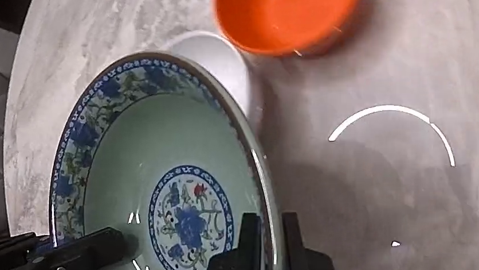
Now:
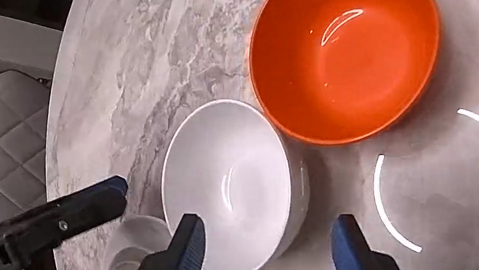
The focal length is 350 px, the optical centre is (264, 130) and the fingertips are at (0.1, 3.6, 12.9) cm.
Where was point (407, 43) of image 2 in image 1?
out of view
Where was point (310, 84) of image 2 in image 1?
[263, 18]
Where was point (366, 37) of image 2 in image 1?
out of view
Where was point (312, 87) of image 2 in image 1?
[265, 19]
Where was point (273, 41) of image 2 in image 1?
out of view
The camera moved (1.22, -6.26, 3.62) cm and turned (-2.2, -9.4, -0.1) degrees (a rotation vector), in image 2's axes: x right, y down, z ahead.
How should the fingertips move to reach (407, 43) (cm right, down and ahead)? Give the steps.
In image 1: out of view, so can't triangulate
Estimated depth ≈ 18.8 cm
Right of the camera ≈ 8.3 cm
Down from the camera ≈ -5.1 cm
From the fingertips = (right, down, depth) − fingertips = (8.3, -5.1, 18.8) − (0.1, 3.6, 12.9) = (8.2, -8.7, 5.9) cm
If I closed now, would that point be between the fingertips? no
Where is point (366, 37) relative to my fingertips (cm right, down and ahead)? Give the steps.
In image 1: out of view, so can't triangulate
Estimated depth ≈ 20.6 cm
Right of the camera ≈ 6.3 cm
Down from the camera ≈ -5.8 cm
From the fingertips = (right, down, depth) − fingertips = (6.3, -5.8, 20.6) − (0.1, 3.6, 12.9) = (6.2, -9.4, 7.7) cm
If I closed now, would that point be between the fingertips? no
